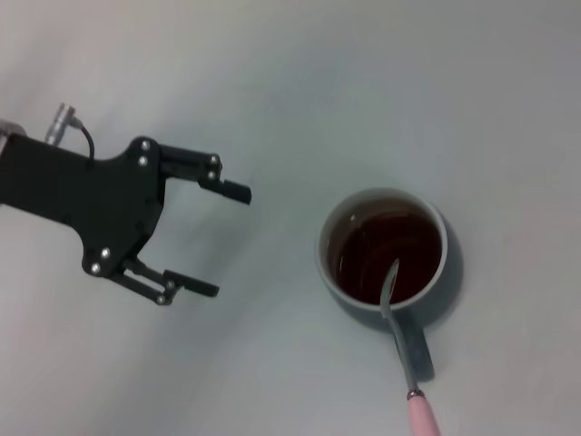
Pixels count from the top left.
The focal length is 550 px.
distance from camera to the bowl at <363, 250>, in centimeters? Reply in plain English. Answer: Looks like 41.0 cm.
Let me know the depth of point <166, 24>. Give it in centimeters. Reply in plain English. Answer: Around 54.2 cm.
Checking: how far is point <116, 297> from my camera right now, in centimeters? Reply in plain English. Answer: The camera is 46.9 cm from point <116, 297>.
Estimate how far from the lens point <508, 235> is. Give it in centimeters. Reply in plain English. Answer: 38.8 cm from the camera.
